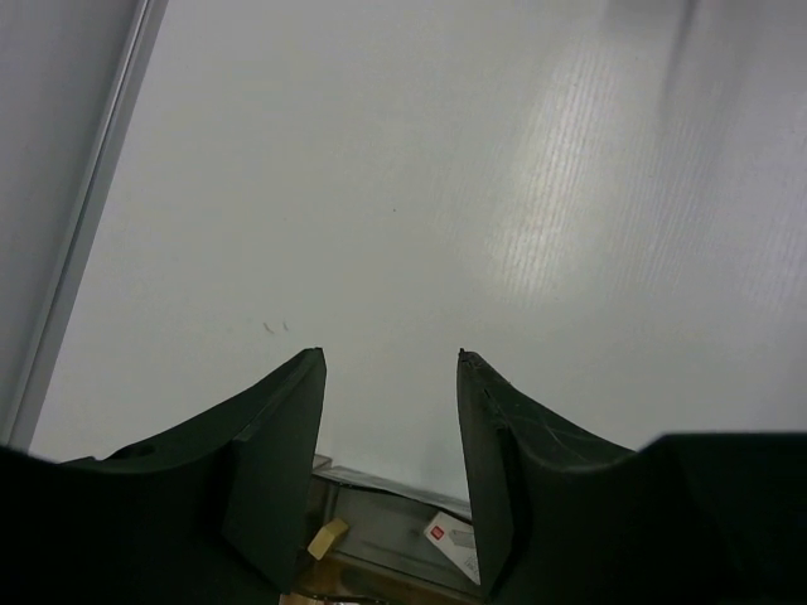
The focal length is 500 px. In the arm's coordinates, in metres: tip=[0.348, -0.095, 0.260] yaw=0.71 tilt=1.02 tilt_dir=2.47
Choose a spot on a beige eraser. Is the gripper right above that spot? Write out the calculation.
Beige eraser: at (329, 535)
Spot straight below the gripper: (494, 363)
Error right in the image ≈ -0.122 m
Error up in the image ≈ -0.128 m
Image right, in the arm's axes = (cos(yaw), sin(yaw)) = (cos(0.71), sin(0.71)) = (0.758, 0.652)
Image up, in the arm's axes = (-sin(yaw), cos(yaw)) = (-0.652, 0.758)
Move = error right * image right + error up * image up = -0.122 * (0.758, 0.652) + (-0.128) * (-0.652, 0.758) = (-0.009, -0.177) m
Goal = tip + move = (0.348, -0.095) + (-0.009, -0.177) = (0.339, -0.272) m
Distance to move = sqrt((-0.009)^2 + (-0.177)^2) = 0.177 m
Lined up (within 0.02 m)? 0.177 >= 0.02, so no
